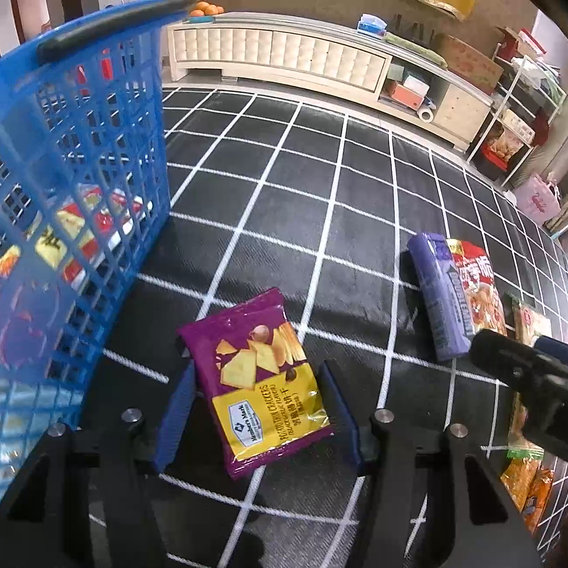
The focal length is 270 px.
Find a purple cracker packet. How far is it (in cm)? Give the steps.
Location: (257, 385)
Endpoints: (207, 402), (308, 361)
Span in the image = √((308 − 207)² + (402 − 361)²) = 109 px
Real span ≈ 4.4 cm
Depth = focal length × real span / span in the image = 270 × 4.4 / 109 = 10.9 cm
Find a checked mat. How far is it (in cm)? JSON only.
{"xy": [361, 184], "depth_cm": 18.0}
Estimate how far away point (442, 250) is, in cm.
13.4
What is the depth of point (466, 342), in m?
0.110
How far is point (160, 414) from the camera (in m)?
0.071
